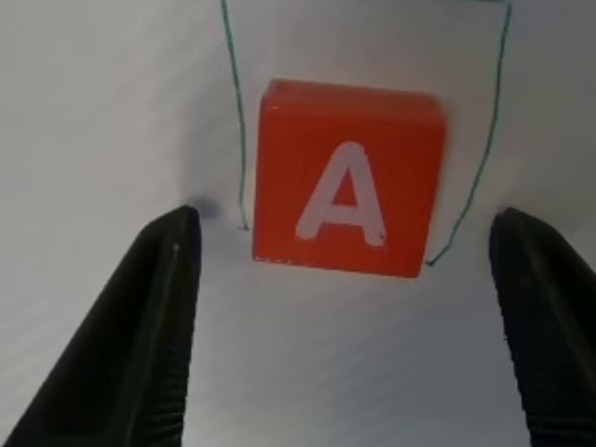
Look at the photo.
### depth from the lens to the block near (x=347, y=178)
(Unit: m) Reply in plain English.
Its depth is about 0.105 m.

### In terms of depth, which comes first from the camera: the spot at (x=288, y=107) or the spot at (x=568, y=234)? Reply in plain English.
The spot at (x=288, y=107) is closer.

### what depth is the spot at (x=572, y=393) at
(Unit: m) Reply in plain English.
Somewhere near 0.091 m.

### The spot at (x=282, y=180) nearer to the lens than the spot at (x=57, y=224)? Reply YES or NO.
YES

